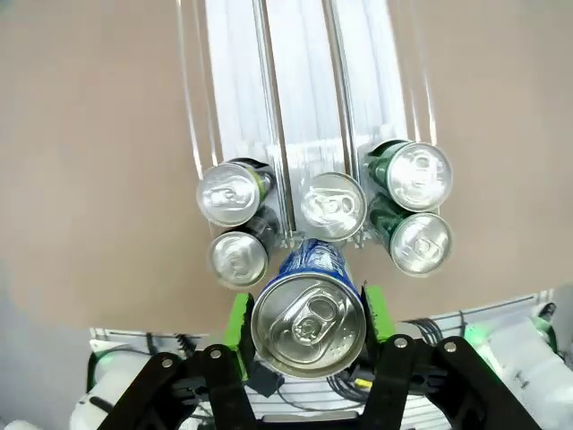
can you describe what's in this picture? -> a robot gripper with green fingertips has hold of a drink can, with five more cans lined up in clear lanes on a tan surface.
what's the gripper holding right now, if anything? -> it's holding a blue drink can between its green-tipped fingers.
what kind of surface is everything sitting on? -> it's a plain tan surface with a clear and white rack on top.
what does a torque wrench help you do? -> it lets you tighten a bolt to a specific torque.
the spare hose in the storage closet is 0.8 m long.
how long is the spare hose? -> 0.8 m
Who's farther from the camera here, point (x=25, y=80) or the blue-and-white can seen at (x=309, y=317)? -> Point (x=25, y=80).
